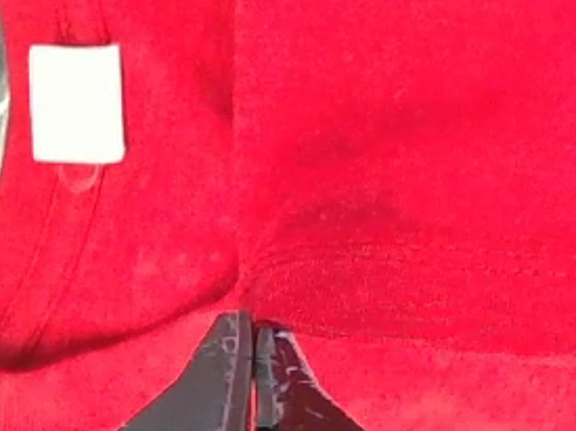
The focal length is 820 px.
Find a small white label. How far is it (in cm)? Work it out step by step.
Position in the image: (76, 78)
Opposite edges: (77, 47), (77, 164)
Span in the image = 164 - 47 = 117 px
True span ≈ 2.7 cm
Depth = focal length * true span / span in the image = 820 * 2.7 / 117 = 18.9 cm
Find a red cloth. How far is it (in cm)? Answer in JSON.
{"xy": [530, 99], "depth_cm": 17.9}
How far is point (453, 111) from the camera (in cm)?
17.9
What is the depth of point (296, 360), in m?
0.124
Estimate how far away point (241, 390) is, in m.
0.109
